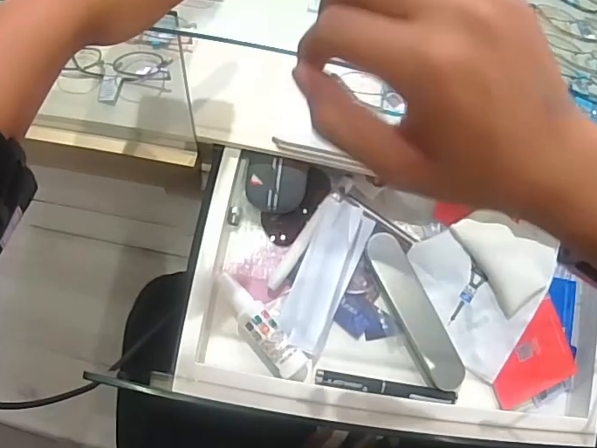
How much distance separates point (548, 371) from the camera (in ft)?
1.705

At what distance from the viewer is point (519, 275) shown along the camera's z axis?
532 millimetres

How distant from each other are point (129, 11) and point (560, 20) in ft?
1.755

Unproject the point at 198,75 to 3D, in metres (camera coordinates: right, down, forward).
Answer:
(-0.103, -0.152, 0.527)

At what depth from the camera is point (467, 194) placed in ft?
0.674

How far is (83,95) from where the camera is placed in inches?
19.98

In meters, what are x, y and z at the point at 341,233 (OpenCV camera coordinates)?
(0.041, 0.009, 0.511)

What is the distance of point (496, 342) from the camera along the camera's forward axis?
0.528 meters

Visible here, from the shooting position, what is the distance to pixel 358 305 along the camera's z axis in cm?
53.1

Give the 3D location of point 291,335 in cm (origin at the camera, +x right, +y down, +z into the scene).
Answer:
(-0.7, 10.4, 49.5)

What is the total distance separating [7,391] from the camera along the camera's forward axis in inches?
40.72

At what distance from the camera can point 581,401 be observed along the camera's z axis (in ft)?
1.675

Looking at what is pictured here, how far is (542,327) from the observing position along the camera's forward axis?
20.59 inches
